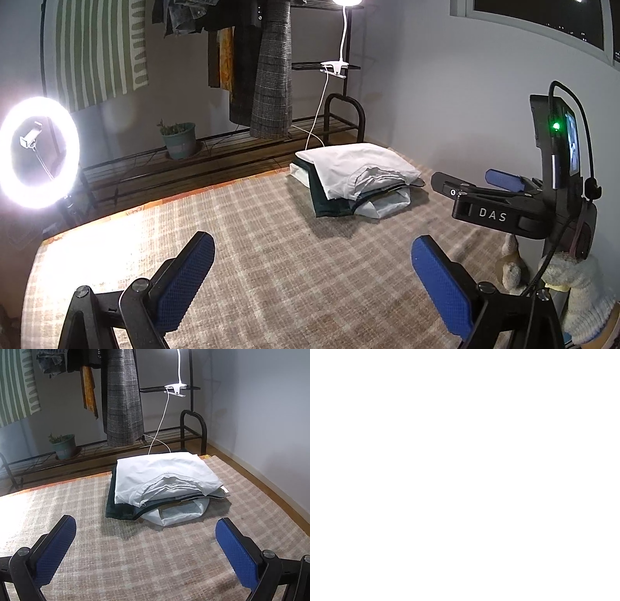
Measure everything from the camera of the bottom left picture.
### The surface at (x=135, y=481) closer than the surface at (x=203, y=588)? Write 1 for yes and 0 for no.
0

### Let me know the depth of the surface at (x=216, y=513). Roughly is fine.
around 39 centimeters

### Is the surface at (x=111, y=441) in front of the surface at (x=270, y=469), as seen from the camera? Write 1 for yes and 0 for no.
1

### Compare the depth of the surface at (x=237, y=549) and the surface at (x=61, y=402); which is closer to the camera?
the surface at (x=237, y=549)

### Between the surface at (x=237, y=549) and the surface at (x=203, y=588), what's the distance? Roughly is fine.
around 22 centimeters

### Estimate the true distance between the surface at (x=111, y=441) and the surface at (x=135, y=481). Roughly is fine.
around 41 centimeters

